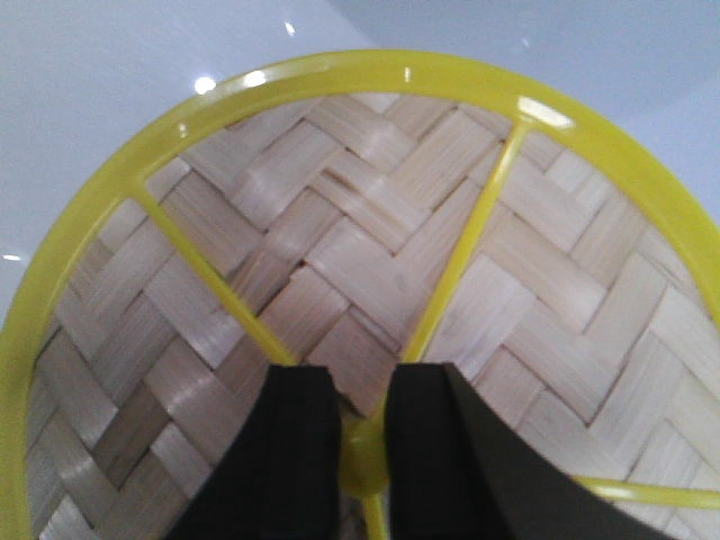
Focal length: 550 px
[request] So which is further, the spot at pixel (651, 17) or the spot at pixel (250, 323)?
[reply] spot at pixel (651, 17)
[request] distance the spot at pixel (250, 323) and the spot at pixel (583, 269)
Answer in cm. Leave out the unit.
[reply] 9.2
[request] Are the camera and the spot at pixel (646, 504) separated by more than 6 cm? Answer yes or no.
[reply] yes
